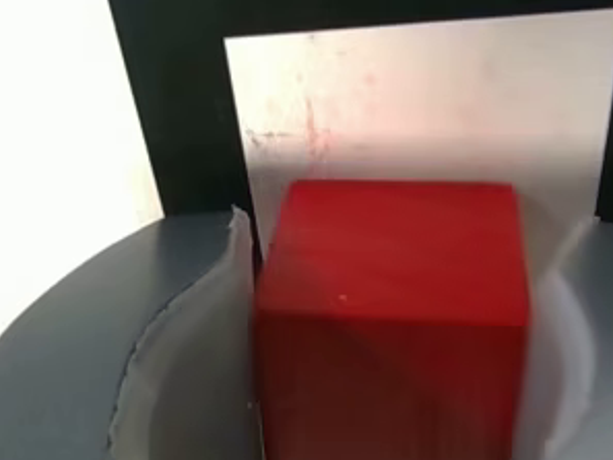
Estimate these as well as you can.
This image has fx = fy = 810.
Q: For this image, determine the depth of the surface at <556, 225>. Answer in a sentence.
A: The camera is separated from the surface at <556, 225> by 148 millimeters.
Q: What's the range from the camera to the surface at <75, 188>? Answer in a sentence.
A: The range from the camera to the surface at <75, 188> is 155 millimeters.
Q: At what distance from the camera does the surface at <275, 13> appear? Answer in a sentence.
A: The estimated depth of the surface at <275, 13> from the camera is 130 millimeters.
